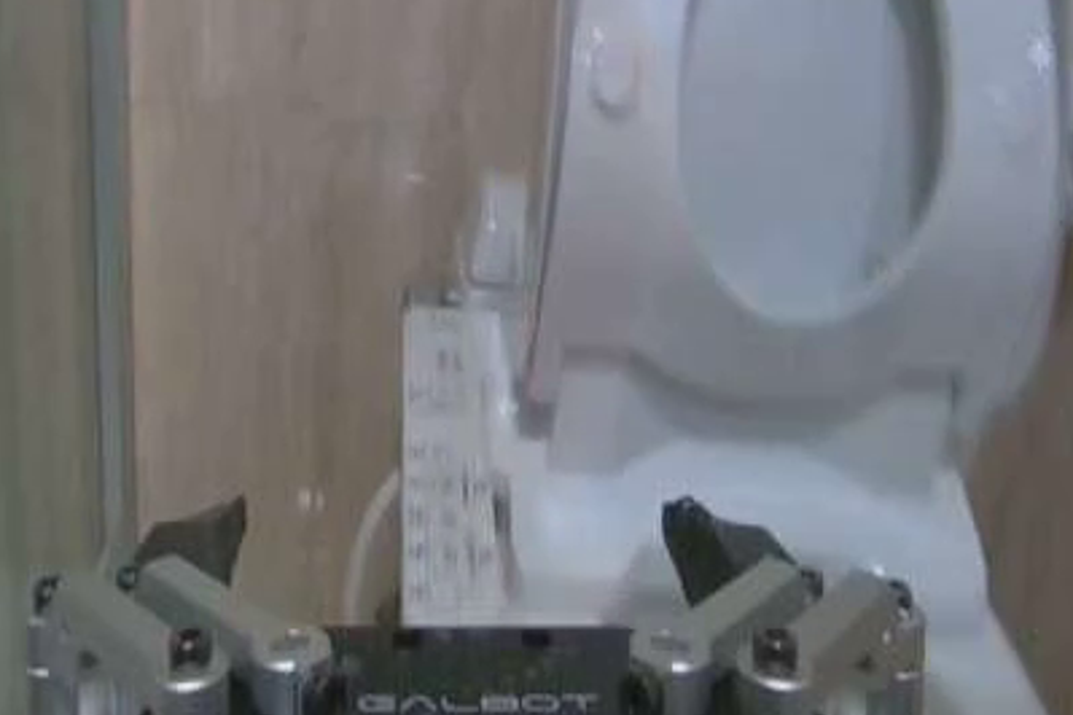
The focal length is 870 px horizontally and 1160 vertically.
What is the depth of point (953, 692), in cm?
64.5
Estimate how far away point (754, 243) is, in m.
0.696
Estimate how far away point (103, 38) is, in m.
0.904
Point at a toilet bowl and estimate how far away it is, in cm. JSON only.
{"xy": [770, 307], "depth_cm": 65.9}
